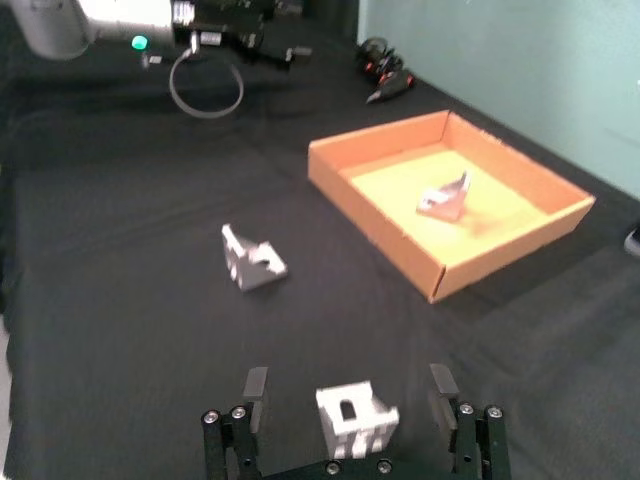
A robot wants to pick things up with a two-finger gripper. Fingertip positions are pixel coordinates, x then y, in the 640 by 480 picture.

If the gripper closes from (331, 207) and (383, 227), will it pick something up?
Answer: No

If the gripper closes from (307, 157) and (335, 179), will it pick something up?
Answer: No

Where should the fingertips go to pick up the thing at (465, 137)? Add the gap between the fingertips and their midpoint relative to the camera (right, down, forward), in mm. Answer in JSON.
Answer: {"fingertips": [[509, 230], [555, 260]], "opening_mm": 47, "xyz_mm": [195, 4, 359]}

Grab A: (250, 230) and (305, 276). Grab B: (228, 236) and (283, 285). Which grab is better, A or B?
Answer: B

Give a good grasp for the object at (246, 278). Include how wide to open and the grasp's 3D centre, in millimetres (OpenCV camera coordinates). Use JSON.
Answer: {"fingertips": [[216, 239], [278, 294]], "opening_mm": 79, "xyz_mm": [-59, 19, 313]}

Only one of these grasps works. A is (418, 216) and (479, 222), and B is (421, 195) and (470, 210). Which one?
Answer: B

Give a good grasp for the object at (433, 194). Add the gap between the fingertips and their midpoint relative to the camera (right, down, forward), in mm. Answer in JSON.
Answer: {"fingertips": [[416, 199], [474, 205]], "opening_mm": 59, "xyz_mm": [126, -38, 392]}

